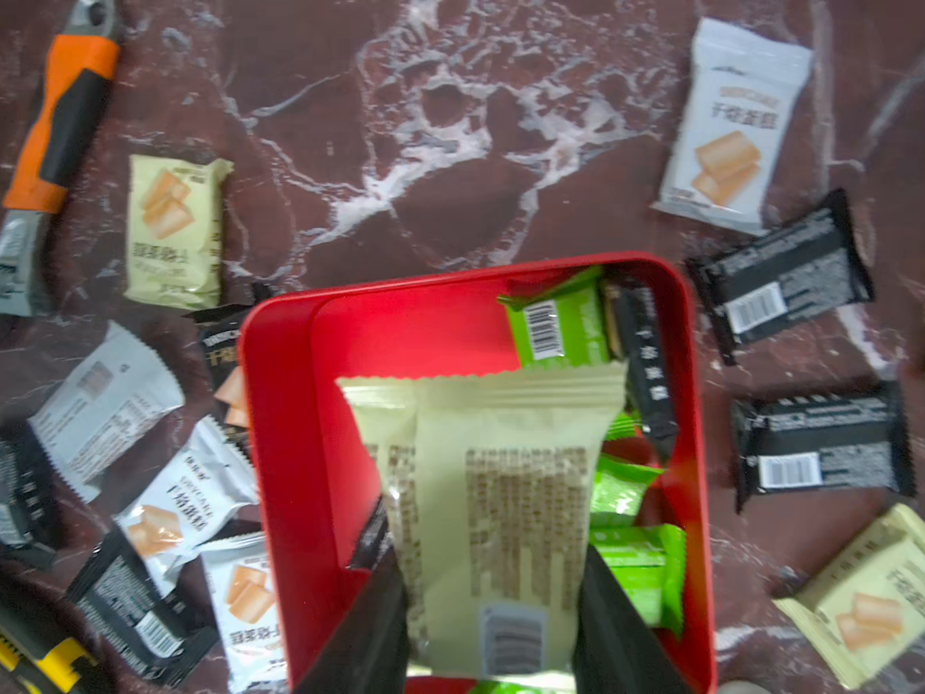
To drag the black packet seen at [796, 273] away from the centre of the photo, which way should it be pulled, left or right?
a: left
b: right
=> b
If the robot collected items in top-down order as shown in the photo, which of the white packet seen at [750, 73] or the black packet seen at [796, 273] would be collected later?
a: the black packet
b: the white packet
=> a
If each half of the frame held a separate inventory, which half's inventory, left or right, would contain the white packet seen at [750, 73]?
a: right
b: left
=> a
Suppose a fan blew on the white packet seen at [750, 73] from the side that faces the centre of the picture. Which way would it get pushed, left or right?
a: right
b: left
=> a
